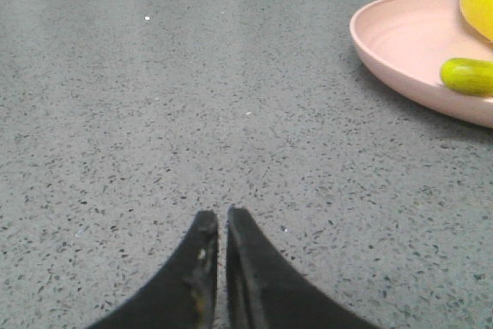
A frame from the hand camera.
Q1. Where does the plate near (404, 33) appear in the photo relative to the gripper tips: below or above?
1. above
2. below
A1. 1. above

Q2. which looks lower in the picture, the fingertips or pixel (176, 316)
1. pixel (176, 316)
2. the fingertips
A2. 1. pixel (176, 316)

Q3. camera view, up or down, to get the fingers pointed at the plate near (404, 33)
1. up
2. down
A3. 1. up

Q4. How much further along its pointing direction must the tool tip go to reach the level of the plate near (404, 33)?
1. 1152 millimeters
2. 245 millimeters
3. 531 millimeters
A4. 2. 245 millimeters

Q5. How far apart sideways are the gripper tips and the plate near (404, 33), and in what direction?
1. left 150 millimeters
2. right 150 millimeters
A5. 2. right 150 millimeters

